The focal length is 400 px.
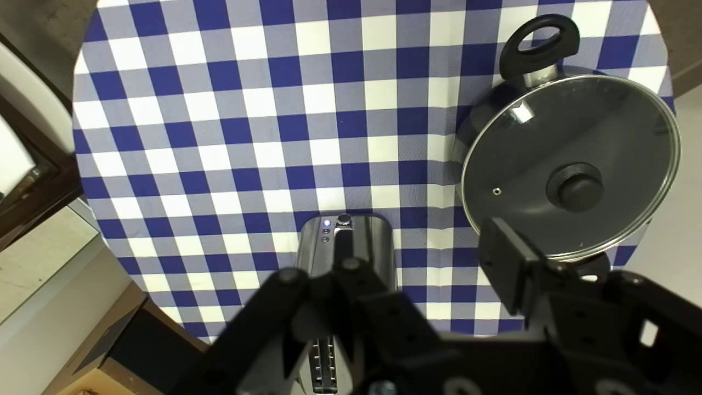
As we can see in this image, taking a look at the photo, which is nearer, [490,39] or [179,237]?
[490,39]

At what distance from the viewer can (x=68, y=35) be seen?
3.939 ft

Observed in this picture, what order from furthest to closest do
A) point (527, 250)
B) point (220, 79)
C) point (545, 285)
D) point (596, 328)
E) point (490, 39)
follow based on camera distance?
point (220, 79)
point (490, 39)
point (527, 250)
point (545, 285)
point (596, 328)

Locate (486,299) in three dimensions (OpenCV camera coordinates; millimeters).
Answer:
(238, 179, 707)

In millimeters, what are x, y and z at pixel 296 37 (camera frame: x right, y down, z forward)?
(-71, -209, 524)

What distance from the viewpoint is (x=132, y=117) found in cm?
59.7

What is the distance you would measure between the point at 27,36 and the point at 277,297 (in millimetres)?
1538

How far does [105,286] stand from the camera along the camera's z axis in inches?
53.52

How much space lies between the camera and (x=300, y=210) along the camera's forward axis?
65.5 centimetres

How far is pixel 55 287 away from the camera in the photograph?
4.153ft

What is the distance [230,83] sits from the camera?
0.561 metres

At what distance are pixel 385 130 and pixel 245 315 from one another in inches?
19.64

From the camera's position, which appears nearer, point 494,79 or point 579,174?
point 579,174

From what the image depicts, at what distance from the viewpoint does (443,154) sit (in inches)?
23.14

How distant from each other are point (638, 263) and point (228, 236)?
2.605 feet

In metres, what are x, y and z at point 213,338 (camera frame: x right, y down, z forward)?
(-0.279, 0.285, 0.815)

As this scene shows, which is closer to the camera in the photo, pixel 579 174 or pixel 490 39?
pixel 579 174

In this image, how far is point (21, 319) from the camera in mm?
1142

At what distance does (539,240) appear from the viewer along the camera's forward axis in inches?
20.47

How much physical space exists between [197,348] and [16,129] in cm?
65.5

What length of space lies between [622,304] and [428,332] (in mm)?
65

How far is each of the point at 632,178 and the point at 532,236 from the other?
0.128 meters

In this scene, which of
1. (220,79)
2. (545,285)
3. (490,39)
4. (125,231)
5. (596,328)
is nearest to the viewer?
(596,328)
